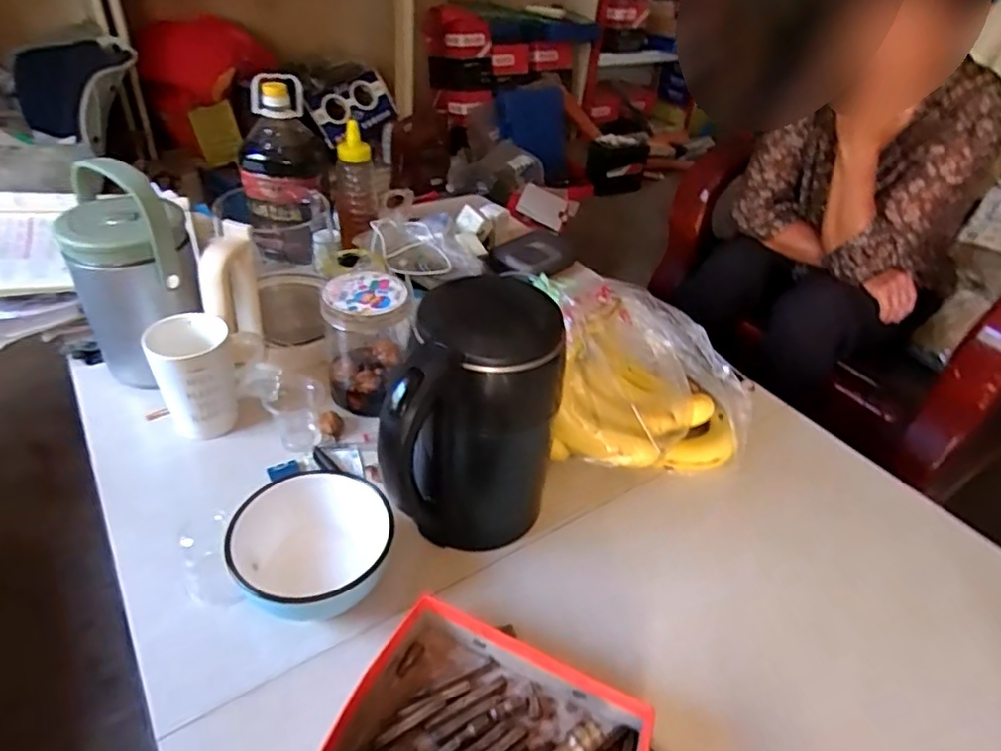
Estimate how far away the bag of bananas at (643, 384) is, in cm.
72.8
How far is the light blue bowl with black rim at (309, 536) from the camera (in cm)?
56.4
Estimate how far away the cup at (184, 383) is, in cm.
69.0
